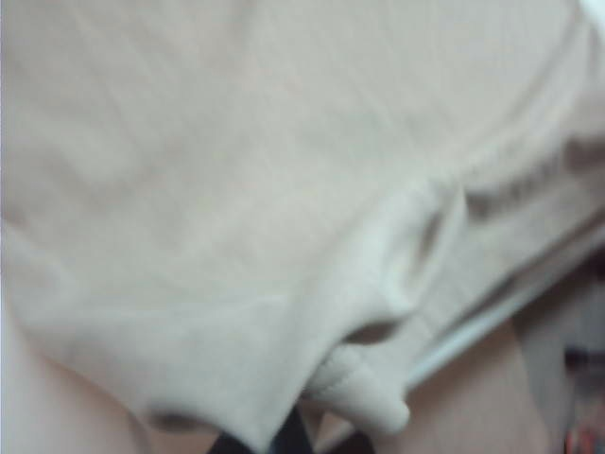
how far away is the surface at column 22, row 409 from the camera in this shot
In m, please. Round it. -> 0.17 metres
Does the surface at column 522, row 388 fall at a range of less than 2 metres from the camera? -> yes
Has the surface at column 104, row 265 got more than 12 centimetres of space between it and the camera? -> yes
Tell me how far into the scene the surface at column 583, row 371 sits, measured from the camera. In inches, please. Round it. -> 57 inches
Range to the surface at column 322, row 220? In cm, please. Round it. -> 25 centimetres
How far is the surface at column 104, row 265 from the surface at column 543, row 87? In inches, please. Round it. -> 14 inches
